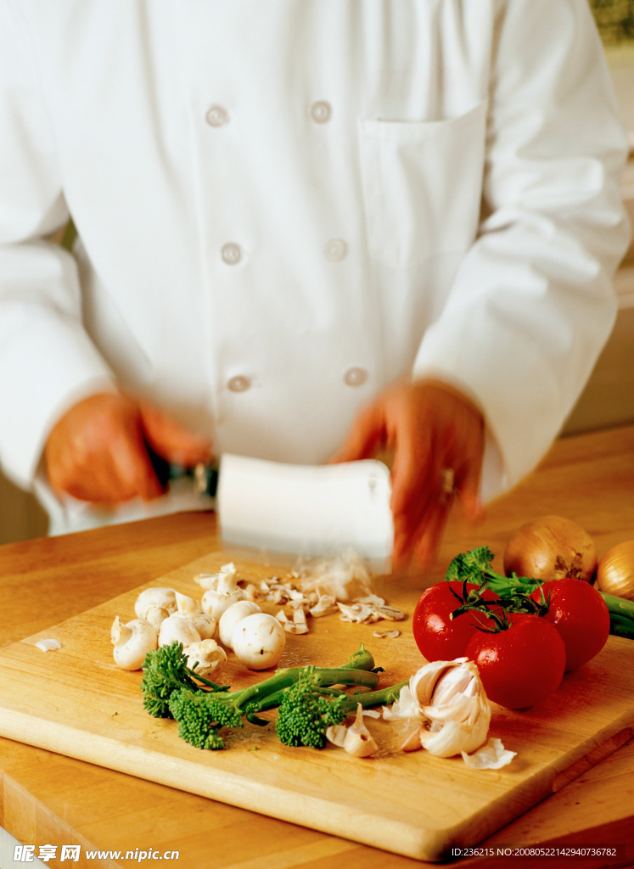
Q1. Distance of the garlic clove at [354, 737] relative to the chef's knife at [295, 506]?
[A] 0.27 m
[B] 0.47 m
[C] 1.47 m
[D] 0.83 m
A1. [A]

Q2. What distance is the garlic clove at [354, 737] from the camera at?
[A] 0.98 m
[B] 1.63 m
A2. [A]

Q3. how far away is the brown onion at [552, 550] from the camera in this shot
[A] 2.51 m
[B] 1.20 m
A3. [B]

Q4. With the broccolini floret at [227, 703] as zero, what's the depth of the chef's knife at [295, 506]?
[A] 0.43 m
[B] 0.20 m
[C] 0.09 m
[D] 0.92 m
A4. [B]

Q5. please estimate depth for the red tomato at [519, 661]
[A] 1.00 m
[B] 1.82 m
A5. [A]

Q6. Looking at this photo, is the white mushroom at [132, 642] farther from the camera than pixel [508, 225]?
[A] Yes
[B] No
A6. [B]

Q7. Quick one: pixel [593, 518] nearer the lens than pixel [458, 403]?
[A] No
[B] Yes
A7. [A]

